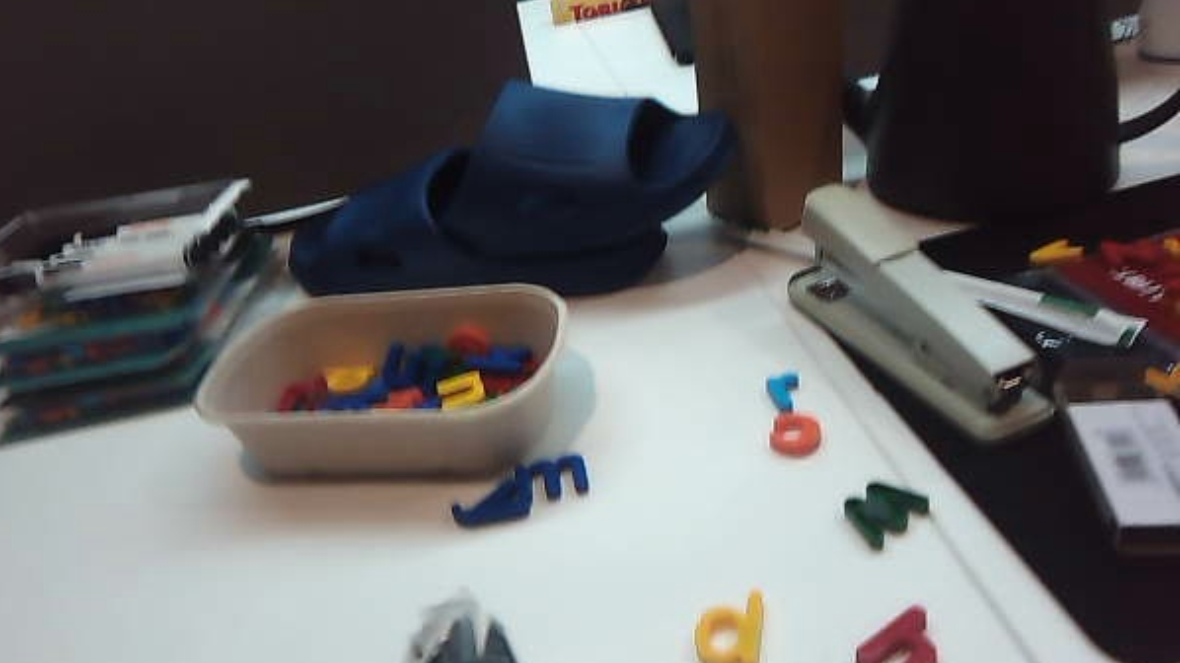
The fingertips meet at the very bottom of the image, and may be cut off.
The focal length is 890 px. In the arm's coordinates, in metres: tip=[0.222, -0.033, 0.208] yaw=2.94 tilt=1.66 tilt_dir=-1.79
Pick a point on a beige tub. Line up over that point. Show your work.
Beige tub: at (393, 427)
Going straight down, the gripper lands: below the picture
Gap right in the picture ~ -0.104 m
Gap up in the picture ~ 0.272 m
Picture right, in the arm's axes = (cos(yaw), sin(yaw)) = (cos(2.94), sin(2.94)) = (-0.980, 0.200)
Picture up, in the arm's axes = (-sin(yaw), cos(yaw)) = (-0.200, -0.980)
Move = gap right * picture right + gap up * picture up = -0.104 * (-0.980, 0.200) + 0.272 * (-0.200, -0.980) = (0.048, -0.287) m
New position = tip + move = (0.222, -0.033) + (0.048, -0.287) = (0.270, -0.320) m
Distance to move = sqrt(0.048**2 + (-0.287)**2) = 0.291 m
Lined up already (within 0.02 m)? 0.291 >= 0.02, so no
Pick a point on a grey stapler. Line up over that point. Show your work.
Grey stapler: at (914, 320)
Going straight down, the gripper lands: below the picture
Gap right in the picture ~ 0.138 m
Gap up in the picture ~ 0.304 m
Picture right, in the arm's axes = (cos(yaw), sin(yaw)) = (cos(2.94), sin(2.94)) = (-0.980, 0.200)
Picture up, in the arm's axes = (-sin(yaw), cos(yaw)) = (-0.200, -0.980)
Move = gap right * picture right + gap up * picture up = 0.138 * (-0.980, 0.200) + 0.304 * (-0.200, -0.980) = (-0.196, -0.270) m
New position = tip + move = (0.222, -0.033) + (-0.196, -0.270) = (0.026, -0.303) m
Distance to move = sqrt((-0.196)**2 + (-0.270)**2) = 0.334 m
Lined up already (within 0.02 m)? 0.334 >= 0.02, so no
